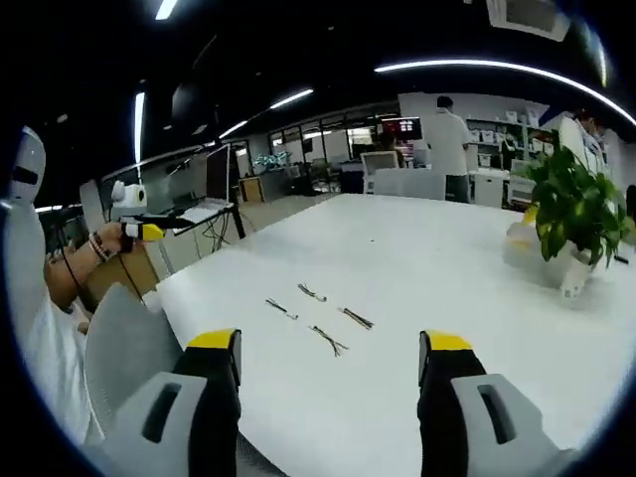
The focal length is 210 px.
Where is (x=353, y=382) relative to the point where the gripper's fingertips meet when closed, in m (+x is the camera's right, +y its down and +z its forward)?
(0.027, 0.143, 0.118)

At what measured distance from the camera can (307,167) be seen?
16.941 feet

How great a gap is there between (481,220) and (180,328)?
106.9cm

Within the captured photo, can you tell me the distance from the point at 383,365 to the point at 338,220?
682 mm

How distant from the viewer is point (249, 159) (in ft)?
17.625

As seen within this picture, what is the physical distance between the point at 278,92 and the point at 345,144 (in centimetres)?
216.6

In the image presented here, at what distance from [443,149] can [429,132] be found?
28.5 cm

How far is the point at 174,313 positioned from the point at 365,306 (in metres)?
0.467

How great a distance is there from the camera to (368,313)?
1.220 feet

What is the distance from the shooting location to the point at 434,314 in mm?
335

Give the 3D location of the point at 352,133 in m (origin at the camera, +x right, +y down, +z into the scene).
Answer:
(0.693, -2.856, 5.008)

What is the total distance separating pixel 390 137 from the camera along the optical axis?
2.492 meters

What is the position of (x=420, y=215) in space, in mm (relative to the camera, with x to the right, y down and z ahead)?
(398, -111, 815)

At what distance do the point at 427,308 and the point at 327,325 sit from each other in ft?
0.632

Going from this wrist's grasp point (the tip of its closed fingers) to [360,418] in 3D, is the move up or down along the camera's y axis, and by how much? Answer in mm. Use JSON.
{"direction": "down", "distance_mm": 168}

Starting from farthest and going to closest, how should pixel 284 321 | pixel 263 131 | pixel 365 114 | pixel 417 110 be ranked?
pixel 263 131
pixel 365 114
pixel 417 110
pixel 284 321

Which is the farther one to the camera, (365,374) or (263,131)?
(263,131)

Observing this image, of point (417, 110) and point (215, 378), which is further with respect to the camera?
point (417, 110)

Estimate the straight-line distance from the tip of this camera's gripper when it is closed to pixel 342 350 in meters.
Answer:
0.213

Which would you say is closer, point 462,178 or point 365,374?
point 365,374

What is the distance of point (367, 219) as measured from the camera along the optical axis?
849mm

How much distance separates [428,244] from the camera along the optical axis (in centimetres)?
57.5

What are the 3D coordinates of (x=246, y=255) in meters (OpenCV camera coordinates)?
(-0.269, 0.049, 0.678)

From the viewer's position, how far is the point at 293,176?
534.0 centimetres

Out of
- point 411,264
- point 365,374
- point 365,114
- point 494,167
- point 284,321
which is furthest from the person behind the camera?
point 365,114

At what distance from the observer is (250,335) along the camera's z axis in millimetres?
348

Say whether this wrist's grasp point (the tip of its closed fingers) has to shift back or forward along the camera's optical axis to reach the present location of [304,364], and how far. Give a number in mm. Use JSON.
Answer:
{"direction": "forward", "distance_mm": 157}
